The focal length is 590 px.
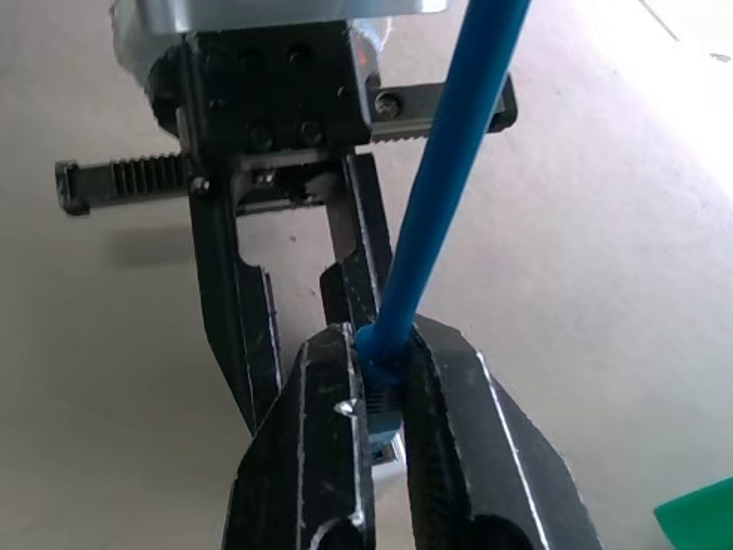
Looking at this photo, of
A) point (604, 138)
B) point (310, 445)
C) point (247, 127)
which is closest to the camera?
point (310, 445)

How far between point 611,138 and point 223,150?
0.177 metres

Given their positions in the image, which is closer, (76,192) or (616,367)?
(76,192)

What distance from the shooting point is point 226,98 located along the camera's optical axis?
114mm

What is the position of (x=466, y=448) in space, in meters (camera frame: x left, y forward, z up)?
(-0.011, 0.064, -0.019)

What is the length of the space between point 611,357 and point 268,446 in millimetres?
144

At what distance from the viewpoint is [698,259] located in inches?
8.31

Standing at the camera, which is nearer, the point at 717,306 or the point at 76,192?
the point at 76,192

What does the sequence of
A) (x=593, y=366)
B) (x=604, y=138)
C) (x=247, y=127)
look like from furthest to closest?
(x=604, y=138) → (x=593, y=366) → (x=247, y=127)

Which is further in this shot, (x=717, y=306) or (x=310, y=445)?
(x=717, y=306)

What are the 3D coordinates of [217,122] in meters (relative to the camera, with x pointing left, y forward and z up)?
(0.030, 0.114, 0.030)

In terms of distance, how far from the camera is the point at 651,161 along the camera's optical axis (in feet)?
0.773

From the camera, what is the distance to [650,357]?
0.185 m

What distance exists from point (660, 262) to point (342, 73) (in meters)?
0.141

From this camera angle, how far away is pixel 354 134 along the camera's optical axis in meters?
0.125

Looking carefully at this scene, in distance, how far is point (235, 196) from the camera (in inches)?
5.22

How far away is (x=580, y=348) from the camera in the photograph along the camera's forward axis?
0.182 m

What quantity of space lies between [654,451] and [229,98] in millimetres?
145

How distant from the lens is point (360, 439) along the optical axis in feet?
0.214

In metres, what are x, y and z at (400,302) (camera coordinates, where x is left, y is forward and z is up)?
(-0.004, 0.079, -0.004)

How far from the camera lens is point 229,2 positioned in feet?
0.337

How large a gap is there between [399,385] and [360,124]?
0.062 m

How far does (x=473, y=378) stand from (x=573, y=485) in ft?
0.053
